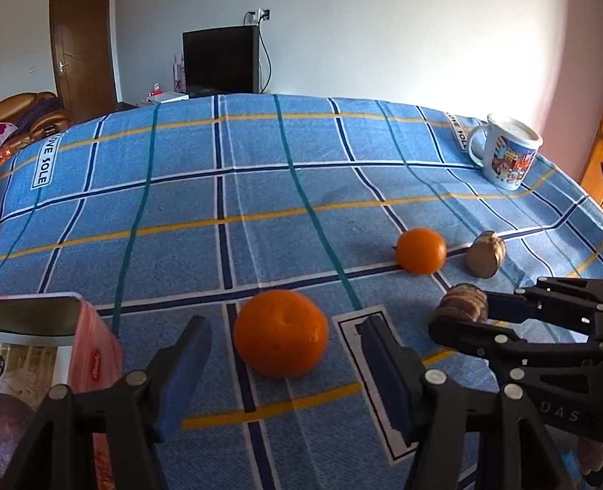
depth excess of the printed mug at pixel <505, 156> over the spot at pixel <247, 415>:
206 mm
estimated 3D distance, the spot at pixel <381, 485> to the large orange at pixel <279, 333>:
94 mm
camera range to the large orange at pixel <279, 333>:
126 mm
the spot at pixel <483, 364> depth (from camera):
150 mm
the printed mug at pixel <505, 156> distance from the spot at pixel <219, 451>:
465 mm
